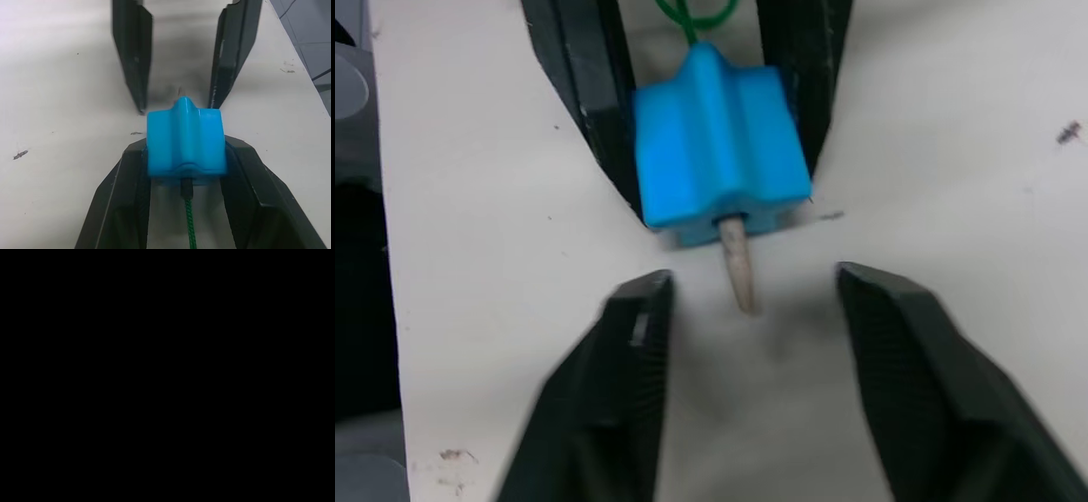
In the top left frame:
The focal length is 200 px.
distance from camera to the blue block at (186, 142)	0.074 m
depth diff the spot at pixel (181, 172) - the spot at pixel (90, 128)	-0.037 m
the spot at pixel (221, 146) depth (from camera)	0.080 m
